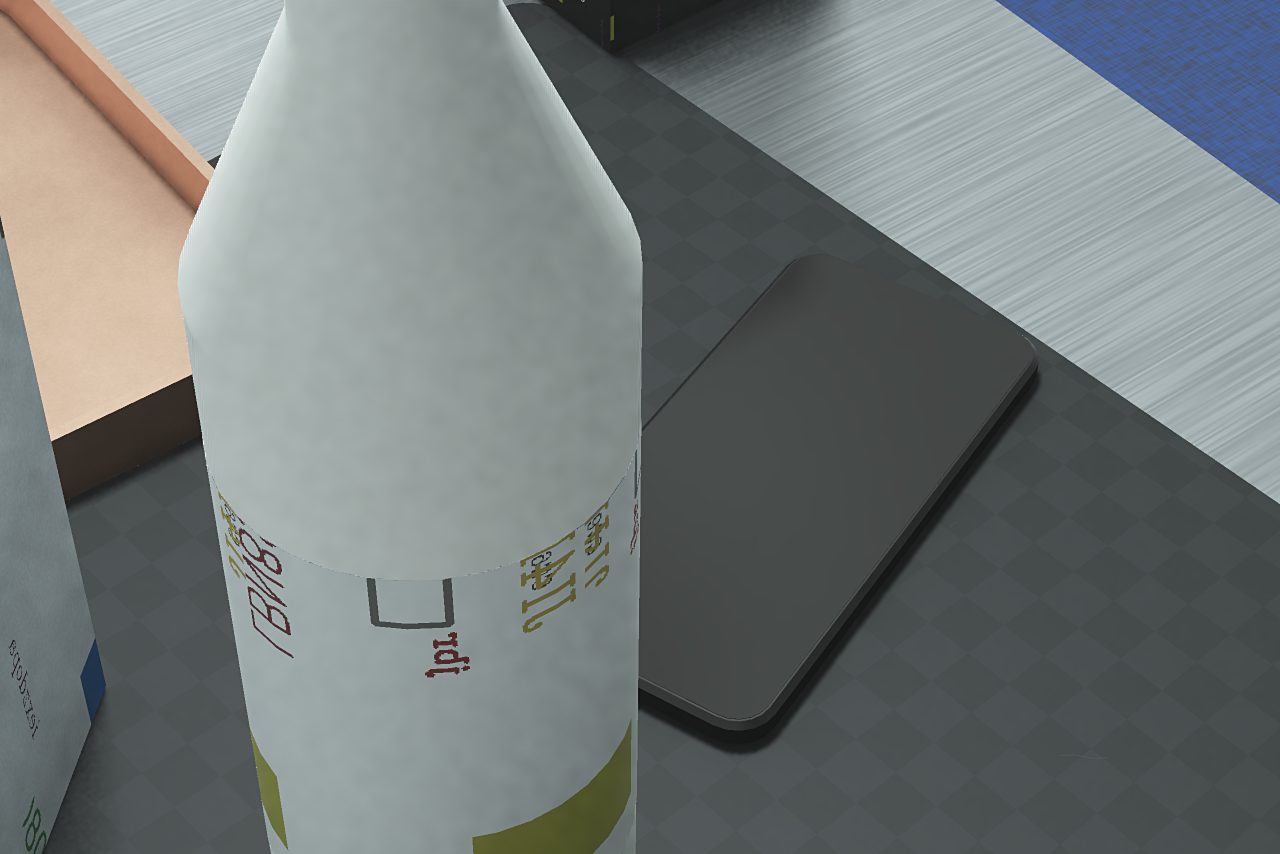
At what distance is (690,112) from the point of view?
2.437 feet

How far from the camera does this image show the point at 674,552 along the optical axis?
613mm

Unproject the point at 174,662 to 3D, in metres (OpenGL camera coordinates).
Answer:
(-0.109, -0.055, -0.599)

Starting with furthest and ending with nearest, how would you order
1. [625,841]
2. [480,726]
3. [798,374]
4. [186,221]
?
1. [186,221]
2. [798,374]
3. [625,841]
4. [480,726]

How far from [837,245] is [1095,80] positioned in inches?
4.32

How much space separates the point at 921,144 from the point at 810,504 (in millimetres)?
154

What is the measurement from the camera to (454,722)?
44.6 centimetres

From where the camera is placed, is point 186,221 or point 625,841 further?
point 186,221

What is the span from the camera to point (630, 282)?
1.354ft

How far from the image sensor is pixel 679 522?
2.033 feet

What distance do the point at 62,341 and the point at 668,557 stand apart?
0.579 feet

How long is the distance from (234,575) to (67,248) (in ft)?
0.895

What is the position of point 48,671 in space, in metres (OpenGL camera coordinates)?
(-0.127, -0.053, -0.550)

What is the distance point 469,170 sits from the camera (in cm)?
38.1

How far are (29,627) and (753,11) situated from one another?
33.8 cm

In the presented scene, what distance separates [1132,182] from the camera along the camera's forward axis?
2.375ft

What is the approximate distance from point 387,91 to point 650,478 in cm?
26.7

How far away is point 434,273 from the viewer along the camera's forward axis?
0.385m

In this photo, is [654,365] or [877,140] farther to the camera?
[877,140]

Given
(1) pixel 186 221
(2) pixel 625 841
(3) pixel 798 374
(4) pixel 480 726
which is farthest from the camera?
(1) pixel 186 221

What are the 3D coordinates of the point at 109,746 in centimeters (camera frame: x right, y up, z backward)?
(-12.1, -7.3, -58.1)

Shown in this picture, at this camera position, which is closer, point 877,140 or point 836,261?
point 836,261

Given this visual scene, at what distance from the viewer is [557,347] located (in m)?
0.398
